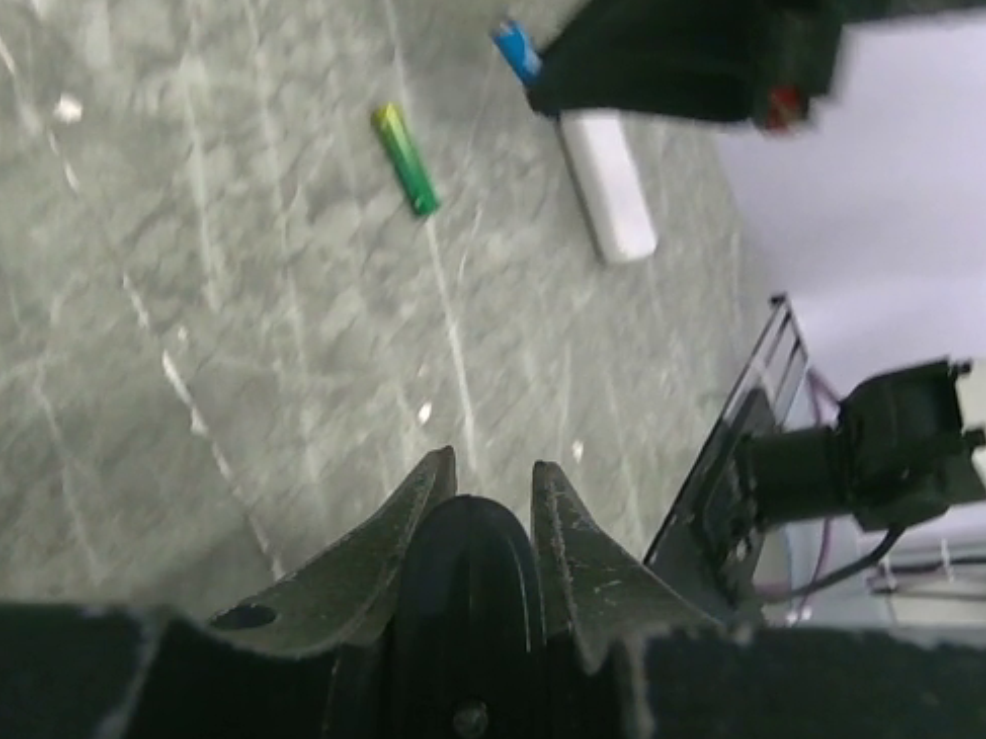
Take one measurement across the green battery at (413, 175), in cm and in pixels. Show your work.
Actual span ≈ 4.2 cm
Edge pixels: (382, 108), (431, 213)
Span in pixels = √((431 − 382)² + (213 − 108)²) = 116 px
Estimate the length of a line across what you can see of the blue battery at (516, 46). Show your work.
Actual span ≈ 2.1 cm
Edge pixels: (500, 22), (536, 76)
Span in pixels = √((536 − 500)² + (76 − 22)²) = 65 px
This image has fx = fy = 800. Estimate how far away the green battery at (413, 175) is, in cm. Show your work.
Distance from the camera = focal length × actual span ÷ span in pixels = 800 × 4.2 ÷ 116 = 29.0 cm
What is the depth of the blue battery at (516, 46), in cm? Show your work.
Distance from the camera = focal length × actual span ÷ span in pixels = 800 × 2.1 ÷ 65 = 25.8 cm
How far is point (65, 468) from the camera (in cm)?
17.7
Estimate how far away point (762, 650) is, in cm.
3.3
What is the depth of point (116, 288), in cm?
19.6
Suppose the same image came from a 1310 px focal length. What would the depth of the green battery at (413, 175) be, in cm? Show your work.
Distance from the camera = focal length × actual span ÷ span in pixels = 1310 × 4.2 ÷ 116 = 47.4 cm
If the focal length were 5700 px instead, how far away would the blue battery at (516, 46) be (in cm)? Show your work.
Distance from the camera = focal length × actual span ÷ span in pixels = 5700 × 2.1 ÷ 65 = 184.2 cm
